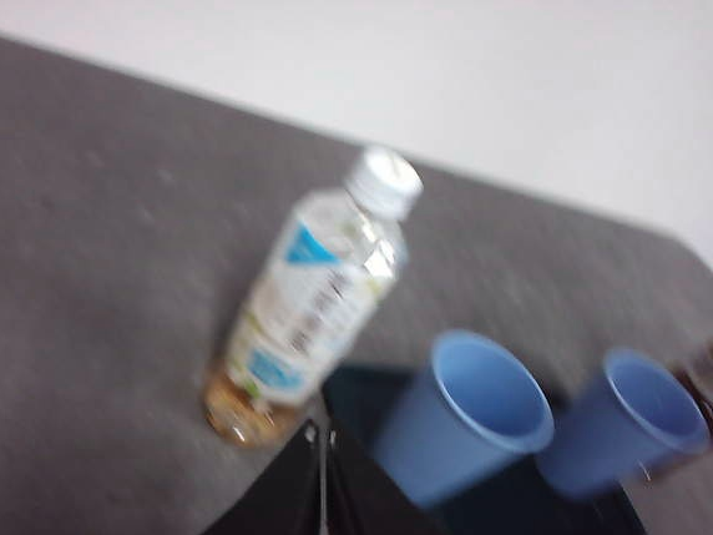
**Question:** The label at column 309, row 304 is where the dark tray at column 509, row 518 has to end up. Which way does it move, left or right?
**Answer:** left

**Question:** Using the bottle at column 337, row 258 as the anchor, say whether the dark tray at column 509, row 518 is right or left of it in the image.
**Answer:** right

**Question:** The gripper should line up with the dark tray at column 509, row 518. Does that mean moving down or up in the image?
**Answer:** down

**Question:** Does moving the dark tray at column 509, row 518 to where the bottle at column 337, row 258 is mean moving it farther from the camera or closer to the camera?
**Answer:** closer

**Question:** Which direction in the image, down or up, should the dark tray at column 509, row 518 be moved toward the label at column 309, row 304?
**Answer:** up

